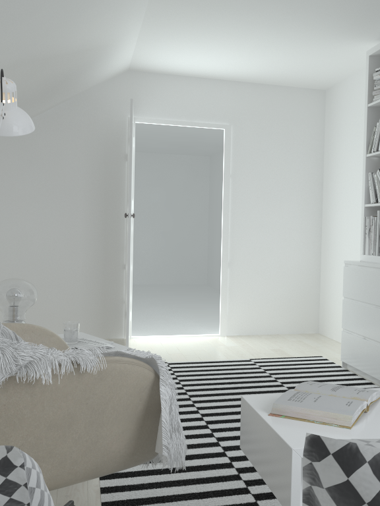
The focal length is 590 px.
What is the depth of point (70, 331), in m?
2.394
